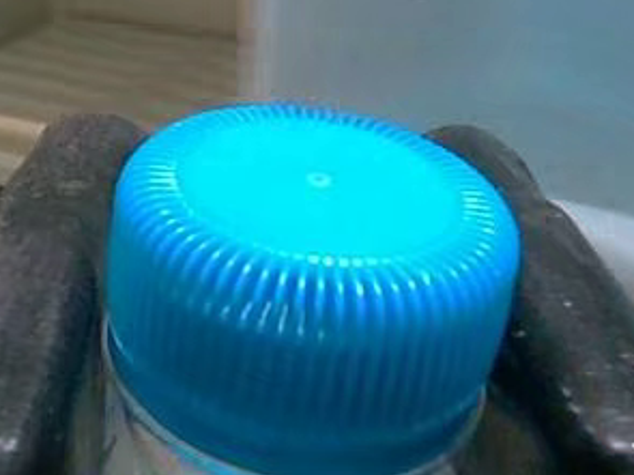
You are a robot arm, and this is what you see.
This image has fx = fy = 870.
From the viewpoint of this photo, the blue cap at pixel (x=310, y=274) is 5.9 centimetres away.
Relative to the camera, pixel (x=3, y=310) sits at a depth of 6.0 centimetres.
The direct distance between pixel (x=183, y=155) and the blue cap at pixel (x=310, y=274) works out to 1.7 centimetres.
The image puts pixel (x=220, y=145) at a depth of 7.1 centimetres.
Between pixel (x=437, y=102) and pixel (x=443, y=435), the one more in the foreground is pixel (x=443, y=435).
The z-distance from the camera to pixel (x=400, y=377) is 6.2 centimetres.
